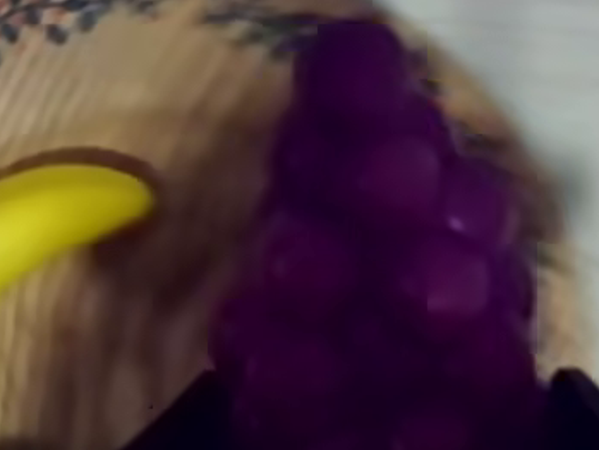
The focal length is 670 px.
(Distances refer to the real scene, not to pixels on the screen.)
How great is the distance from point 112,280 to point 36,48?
76 mm

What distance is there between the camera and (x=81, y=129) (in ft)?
0.643

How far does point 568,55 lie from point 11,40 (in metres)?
0.180

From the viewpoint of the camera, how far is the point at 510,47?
20.5cm

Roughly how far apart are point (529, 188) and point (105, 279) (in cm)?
13.9

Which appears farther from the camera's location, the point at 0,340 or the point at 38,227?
the point at 0,340

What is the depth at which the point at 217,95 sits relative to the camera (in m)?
0.198

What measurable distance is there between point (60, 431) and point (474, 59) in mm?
188

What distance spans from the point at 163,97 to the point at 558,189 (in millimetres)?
133

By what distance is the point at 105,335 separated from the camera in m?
0.212

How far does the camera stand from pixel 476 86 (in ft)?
0.656

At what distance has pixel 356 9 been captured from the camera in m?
0.193

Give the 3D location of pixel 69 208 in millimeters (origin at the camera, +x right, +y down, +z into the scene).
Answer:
(-65, -5, 180)

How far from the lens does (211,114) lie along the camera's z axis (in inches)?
7.84

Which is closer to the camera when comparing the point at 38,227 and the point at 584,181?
the point at 38,227

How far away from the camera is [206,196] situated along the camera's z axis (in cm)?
20.5

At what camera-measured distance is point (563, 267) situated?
21.2 cm

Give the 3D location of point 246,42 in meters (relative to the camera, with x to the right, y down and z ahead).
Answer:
(-0.017, -0.054, 0.194)

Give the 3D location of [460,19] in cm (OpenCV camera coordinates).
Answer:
(5.0, -6.6, 20.2)

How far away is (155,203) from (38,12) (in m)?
0.070

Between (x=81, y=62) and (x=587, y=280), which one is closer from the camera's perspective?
(x=81, y=62)
